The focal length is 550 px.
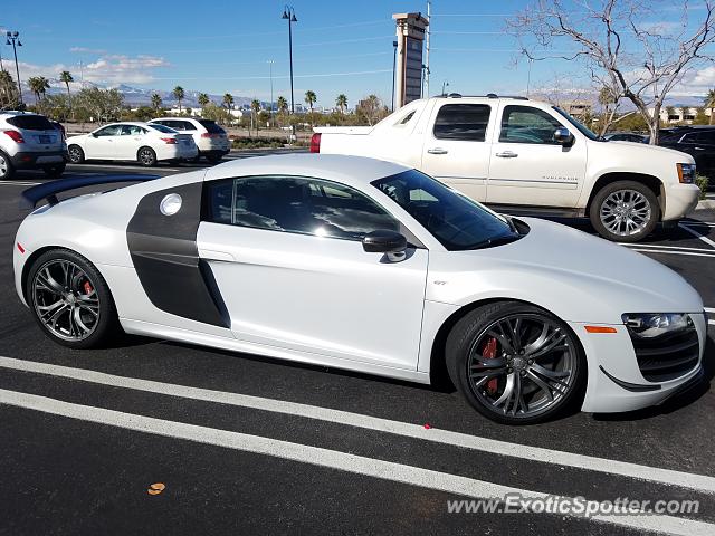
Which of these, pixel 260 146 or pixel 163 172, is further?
pixel 260 146

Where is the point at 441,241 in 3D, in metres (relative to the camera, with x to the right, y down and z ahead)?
(0.48, -0.15, 3.12)

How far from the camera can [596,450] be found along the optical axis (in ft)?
9.09

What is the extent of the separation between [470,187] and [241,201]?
484 cm

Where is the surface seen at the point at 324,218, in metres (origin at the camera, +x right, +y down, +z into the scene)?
(-0.20, -0.30, 3.30)

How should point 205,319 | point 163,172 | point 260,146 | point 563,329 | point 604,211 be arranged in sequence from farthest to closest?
point 260,146 > point 163,172 > point 604,211 > point 205,319 > point 563,329

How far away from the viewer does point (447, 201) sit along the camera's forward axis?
3668 mm

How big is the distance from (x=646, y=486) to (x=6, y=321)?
4615 millimetres

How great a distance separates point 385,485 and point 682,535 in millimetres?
1210

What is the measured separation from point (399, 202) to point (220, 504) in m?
1.88

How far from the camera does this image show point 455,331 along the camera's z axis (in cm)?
296

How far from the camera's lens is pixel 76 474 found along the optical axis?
2527 mm

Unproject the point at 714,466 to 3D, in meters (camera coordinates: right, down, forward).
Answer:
(1.74, 0.96, 2.66)

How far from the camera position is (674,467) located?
8.66 ft

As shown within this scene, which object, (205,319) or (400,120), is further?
(400,120)

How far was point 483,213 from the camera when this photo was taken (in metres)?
3.77

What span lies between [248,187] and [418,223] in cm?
112

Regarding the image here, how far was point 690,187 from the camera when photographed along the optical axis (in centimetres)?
710

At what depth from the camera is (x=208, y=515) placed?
7.47ft

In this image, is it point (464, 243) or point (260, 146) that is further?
point (260, 146)

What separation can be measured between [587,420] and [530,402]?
36cm

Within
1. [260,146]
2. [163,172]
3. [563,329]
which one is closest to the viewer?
[563,329]

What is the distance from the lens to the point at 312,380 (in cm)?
348
